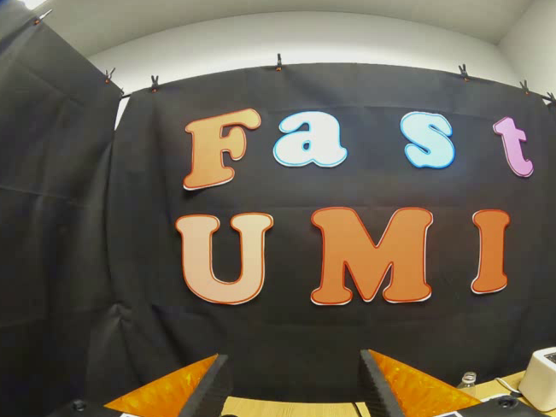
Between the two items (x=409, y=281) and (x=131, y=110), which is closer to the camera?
(x=409, y=281)

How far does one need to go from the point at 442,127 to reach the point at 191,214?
3.013ft

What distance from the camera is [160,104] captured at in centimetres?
105.5

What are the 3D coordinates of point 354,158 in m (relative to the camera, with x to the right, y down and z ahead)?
(0.234, -0.180, 0.814)

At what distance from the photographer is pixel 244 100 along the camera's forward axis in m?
0.97

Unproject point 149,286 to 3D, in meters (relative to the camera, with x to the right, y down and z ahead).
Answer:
(-0.461, 0.303, 0.854)

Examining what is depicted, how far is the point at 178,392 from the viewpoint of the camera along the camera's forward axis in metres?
0.09

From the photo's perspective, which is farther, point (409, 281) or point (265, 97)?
point (265, 97)

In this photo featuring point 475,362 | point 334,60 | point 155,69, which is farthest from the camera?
point 155,69

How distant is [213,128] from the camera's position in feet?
3.14

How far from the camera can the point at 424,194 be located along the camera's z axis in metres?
0.74

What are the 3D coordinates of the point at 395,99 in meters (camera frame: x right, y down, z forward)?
(0.408, -0.452, 0.842)

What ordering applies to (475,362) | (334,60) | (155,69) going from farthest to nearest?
(155,69) → (334,60) → (475,362)

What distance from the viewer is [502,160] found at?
0.71 m

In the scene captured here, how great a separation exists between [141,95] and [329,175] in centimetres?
97.4

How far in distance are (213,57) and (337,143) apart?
81.9cm

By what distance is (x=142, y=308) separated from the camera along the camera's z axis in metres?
0.82

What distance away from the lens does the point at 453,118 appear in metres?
0.78

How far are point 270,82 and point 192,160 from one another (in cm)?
45.4

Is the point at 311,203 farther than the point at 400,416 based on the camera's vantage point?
Yes

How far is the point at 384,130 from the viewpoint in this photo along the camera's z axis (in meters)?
0.82

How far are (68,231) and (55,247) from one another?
0.267 ft

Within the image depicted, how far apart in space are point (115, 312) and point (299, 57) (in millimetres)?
1352
